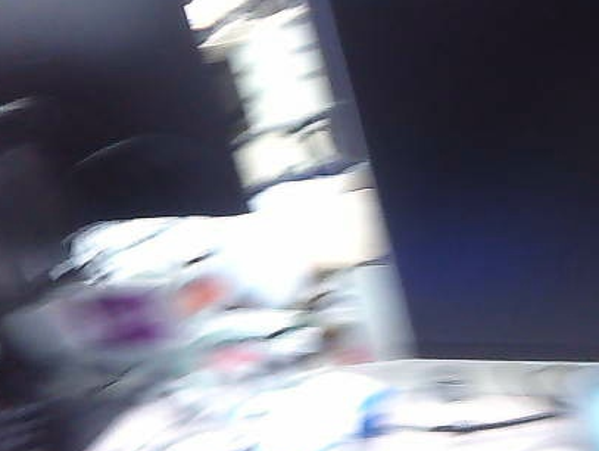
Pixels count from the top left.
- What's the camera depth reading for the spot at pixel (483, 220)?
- Around 17.1 in
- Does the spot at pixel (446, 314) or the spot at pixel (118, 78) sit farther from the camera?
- The spot at pixel (118, 78)
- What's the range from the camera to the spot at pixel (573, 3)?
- Around 14.0 in
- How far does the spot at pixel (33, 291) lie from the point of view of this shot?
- Around 32.6 in
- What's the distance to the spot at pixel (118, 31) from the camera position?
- Around 29.5 in
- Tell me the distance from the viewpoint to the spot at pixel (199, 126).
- Around 30.5 in
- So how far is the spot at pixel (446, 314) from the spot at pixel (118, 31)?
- Around 19.3 in
